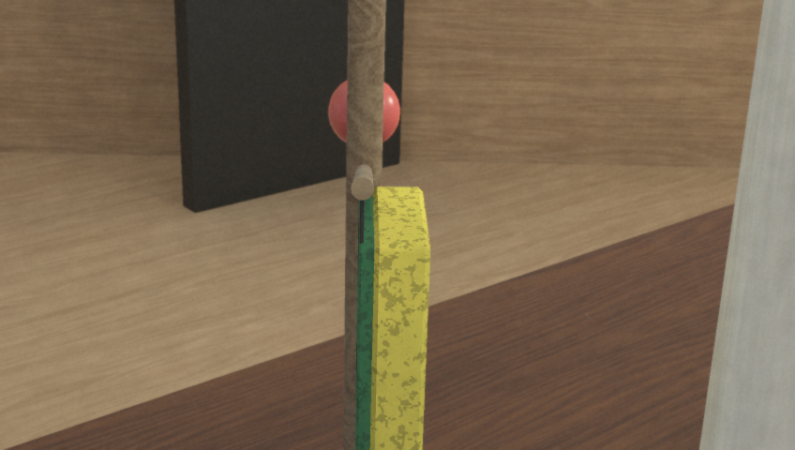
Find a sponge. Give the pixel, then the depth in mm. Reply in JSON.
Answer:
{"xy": [392, 321], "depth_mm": 479}

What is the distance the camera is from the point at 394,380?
48.9 cm

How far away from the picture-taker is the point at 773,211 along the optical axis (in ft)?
0.809

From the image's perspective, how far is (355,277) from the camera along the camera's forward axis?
644 millimetres

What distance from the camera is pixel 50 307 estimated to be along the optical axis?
2446 millimetres

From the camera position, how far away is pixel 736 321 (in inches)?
14.42

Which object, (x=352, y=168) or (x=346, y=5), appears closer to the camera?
(x=352, y=168)

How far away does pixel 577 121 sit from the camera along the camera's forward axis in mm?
3310

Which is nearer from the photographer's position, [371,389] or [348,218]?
[371,389]

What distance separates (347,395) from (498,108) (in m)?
2.667

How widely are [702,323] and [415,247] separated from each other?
24.79 inches

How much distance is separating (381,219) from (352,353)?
18.8cm

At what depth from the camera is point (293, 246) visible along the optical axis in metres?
2.773

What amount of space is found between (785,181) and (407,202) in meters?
0.294

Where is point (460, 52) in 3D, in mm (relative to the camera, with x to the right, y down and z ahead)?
(170, -466, 3230)

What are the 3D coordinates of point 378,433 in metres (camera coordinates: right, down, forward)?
(-0.008, 0.087, 0.498)

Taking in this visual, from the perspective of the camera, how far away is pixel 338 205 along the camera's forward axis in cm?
301.5

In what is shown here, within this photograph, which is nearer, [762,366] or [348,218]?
[762,366]
